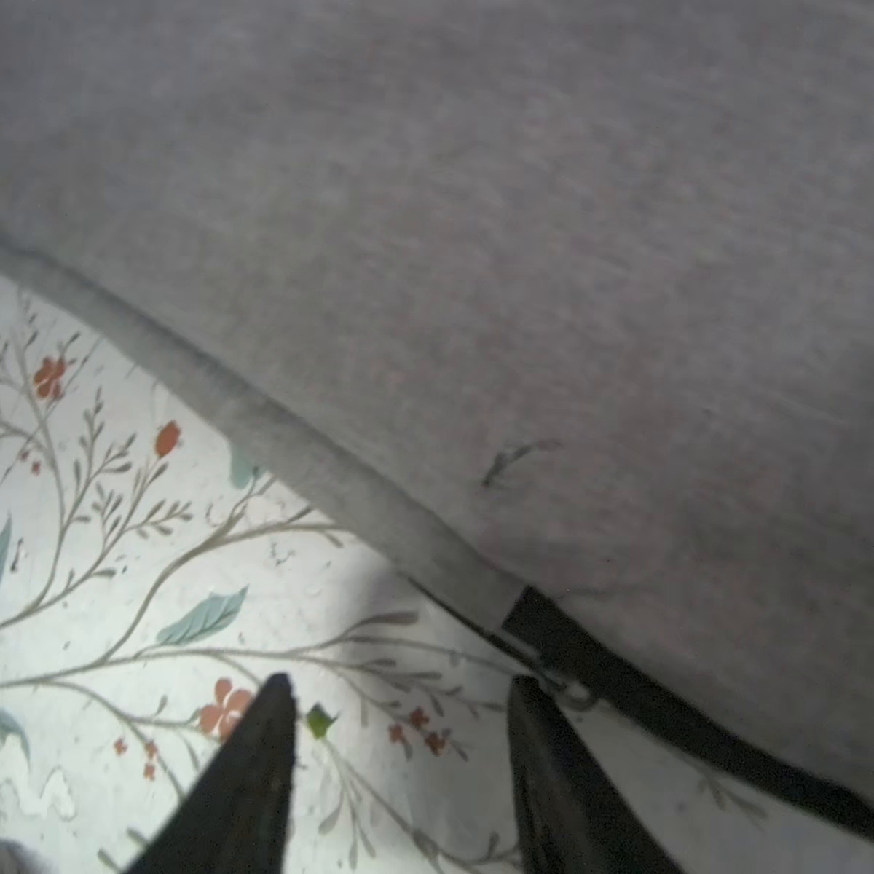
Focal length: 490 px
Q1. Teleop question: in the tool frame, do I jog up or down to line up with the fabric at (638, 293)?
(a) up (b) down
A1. (a)

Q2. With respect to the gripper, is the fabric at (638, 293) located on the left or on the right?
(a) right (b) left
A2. (a)

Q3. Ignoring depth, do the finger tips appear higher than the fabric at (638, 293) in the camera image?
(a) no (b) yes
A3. (a)

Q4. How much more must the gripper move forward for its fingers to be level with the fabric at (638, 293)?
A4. 0.014 m.

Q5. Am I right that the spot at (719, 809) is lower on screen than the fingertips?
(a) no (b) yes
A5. (b)

